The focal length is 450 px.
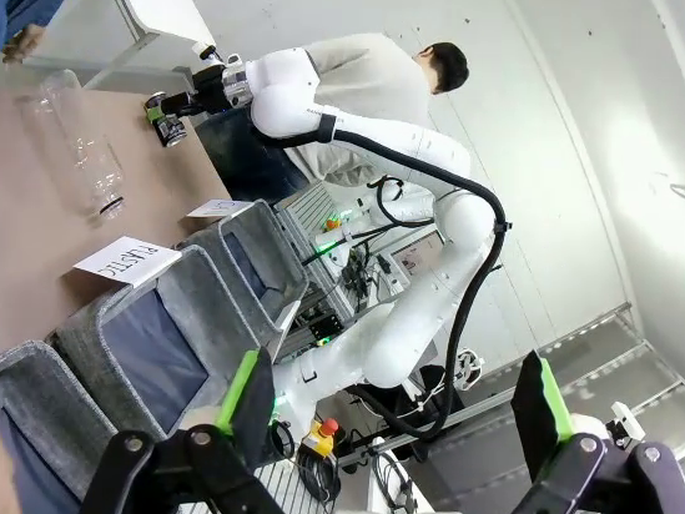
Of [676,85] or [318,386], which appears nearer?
[318,386]

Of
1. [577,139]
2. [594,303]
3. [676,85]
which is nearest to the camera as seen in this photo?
[676,85]

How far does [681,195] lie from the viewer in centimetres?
202.6

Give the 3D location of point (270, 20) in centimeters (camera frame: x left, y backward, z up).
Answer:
(59.4, -325.1, 188.5)

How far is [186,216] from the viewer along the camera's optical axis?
0.852 metres

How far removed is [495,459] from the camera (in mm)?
3143

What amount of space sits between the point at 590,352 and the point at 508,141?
2005mm

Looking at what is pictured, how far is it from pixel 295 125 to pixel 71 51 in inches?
72.35

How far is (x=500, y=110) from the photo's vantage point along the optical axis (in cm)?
332.3

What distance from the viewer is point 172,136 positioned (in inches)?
34.59

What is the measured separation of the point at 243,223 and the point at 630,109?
2.444 metres

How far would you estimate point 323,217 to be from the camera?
241.2 centimetres

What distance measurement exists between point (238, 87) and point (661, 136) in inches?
92.57

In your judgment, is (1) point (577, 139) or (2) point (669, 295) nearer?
(2) point (669, 295)

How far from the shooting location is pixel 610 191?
3.022m

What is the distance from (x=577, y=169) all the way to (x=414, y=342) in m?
3.184

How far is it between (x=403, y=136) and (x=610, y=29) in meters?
2.122

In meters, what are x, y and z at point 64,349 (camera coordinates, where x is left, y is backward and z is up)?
(0.307, -0.426, -0.102)

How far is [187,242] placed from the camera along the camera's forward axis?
2.489 ft

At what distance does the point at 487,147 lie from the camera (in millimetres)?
3434

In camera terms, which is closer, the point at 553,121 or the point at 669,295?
the point at 669,295

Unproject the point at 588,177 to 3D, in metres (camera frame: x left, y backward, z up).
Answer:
(-2.041, -3.345, 0.662)

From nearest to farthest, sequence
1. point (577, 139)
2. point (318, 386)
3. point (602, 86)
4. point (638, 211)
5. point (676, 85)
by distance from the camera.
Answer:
point (318, 386), point (676, 85), point (602, 86), point (638, 211), point (577, 139)
